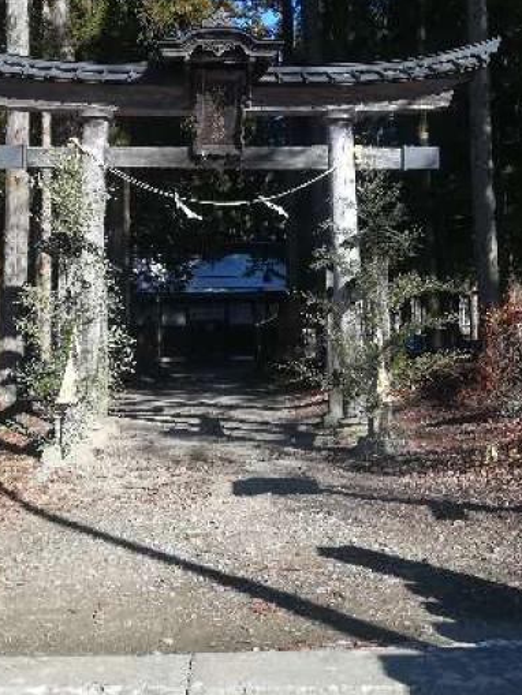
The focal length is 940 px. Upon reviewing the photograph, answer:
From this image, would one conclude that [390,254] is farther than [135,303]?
No

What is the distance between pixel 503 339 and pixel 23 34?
26.4 feet

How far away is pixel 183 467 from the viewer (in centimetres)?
926

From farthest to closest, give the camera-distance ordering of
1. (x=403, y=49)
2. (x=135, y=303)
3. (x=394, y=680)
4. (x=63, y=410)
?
(x=135, y=303) → (x=403, y=49) → (x=63, y=410) → (x=394, y=680)

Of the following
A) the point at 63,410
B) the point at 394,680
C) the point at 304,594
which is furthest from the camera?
the point at 63,410

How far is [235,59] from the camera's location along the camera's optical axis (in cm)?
982

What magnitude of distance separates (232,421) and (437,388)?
352cm

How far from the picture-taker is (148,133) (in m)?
19.9

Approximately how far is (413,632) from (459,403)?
882 centimetres

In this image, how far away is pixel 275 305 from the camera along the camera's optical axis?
33.2 meters

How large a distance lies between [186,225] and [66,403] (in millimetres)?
16941

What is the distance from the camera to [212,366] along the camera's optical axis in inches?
1185

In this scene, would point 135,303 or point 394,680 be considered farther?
point 135,303

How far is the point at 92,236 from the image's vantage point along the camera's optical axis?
9813 millimetres

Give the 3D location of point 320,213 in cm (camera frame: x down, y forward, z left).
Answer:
(-243, 1701, -108)

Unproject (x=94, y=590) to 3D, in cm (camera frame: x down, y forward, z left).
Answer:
(134, 530, 92)

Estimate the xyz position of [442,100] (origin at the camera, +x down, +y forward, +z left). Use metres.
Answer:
(-2.98, 11.25, -2.18)

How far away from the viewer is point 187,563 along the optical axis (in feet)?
19.0

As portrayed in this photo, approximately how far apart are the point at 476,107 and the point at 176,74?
568 cm

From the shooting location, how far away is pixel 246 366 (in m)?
29.3

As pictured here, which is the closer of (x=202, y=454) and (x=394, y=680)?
(x=394, y=680)

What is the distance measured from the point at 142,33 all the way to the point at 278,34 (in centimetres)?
665

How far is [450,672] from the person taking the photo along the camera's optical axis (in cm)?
382
